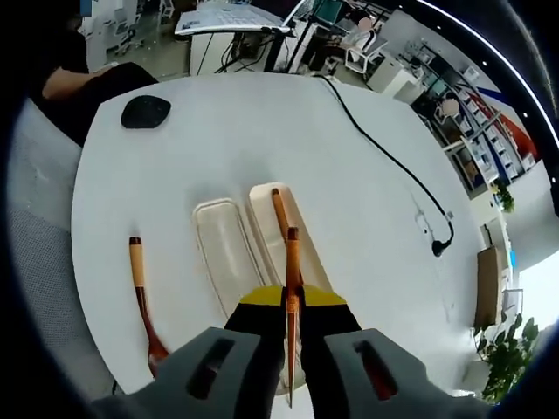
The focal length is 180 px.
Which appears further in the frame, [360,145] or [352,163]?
[360,145]

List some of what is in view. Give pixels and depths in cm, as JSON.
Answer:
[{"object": "chopstick", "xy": [292, 288], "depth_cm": 10.7}, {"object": "worktop", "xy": [175, 175], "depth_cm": 20.0}, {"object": "cutlery case", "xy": [229, 253], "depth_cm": 18.4}]

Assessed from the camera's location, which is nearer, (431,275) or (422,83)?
(431,275)

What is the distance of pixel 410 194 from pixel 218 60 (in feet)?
6.682

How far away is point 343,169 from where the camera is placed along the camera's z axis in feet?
0.975

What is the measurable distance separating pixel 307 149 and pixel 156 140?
23.7 cm

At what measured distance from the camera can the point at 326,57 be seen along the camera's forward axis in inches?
61.69

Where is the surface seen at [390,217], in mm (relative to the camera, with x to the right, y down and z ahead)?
(177, 24, 290)

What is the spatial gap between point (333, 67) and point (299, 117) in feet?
7.228

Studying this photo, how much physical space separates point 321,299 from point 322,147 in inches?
10.36

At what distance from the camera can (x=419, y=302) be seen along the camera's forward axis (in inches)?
9.33

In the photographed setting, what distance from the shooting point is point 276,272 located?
18.3cm

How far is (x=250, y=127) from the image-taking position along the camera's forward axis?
0.271 m

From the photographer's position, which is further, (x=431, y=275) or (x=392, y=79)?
(x=392, y=79)

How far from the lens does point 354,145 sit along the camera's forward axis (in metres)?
0.340

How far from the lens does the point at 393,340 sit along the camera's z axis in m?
0.194

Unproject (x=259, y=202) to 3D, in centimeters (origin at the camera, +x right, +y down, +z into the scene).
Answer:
(-3.4, -0.1, 21.4)

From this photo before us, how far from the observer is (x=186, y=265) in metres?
0.165
